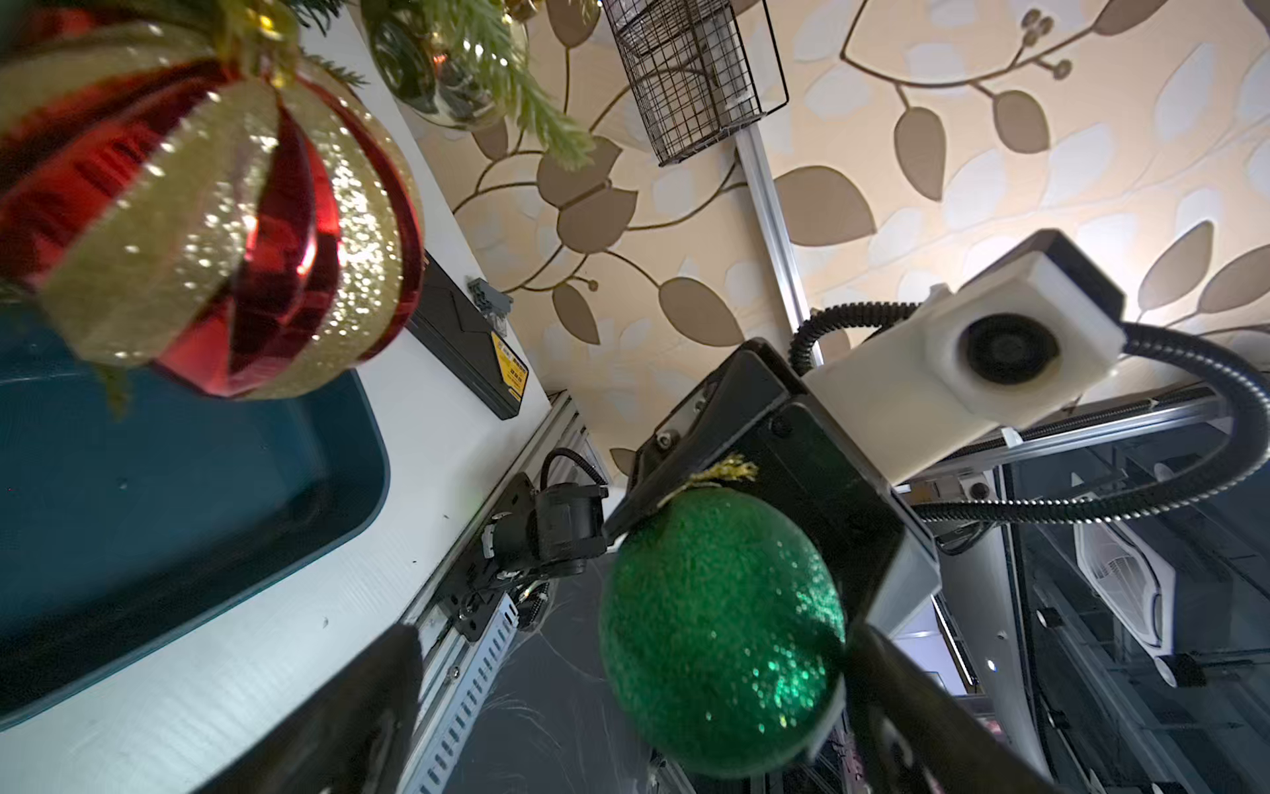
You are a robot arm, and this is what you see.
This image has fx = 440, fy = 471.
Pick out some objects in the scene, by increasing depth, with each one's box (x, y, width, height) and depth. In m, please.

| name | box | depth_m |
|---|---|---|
| green christmas tree branch | [417, 0, 177, 169] | 0.109 |
| black rectangular box | [407, 252, 122, 167] | 0.522 |

